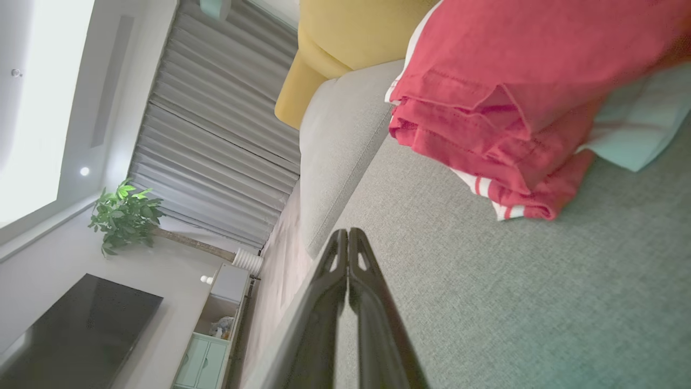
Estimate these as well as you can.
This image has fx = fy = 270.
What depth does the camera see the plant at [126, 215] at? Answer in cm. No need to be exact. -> 285
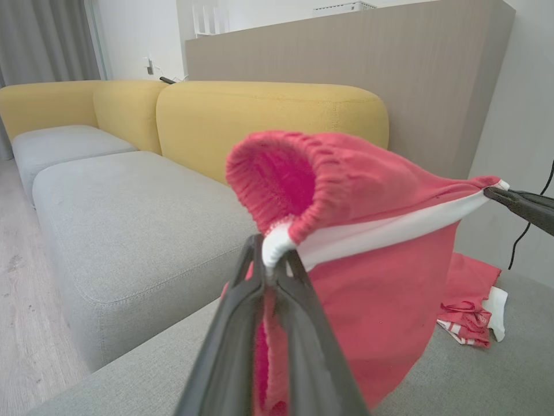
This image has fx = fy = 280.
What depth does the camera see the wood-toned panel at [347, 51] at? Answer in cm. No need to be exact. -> 94
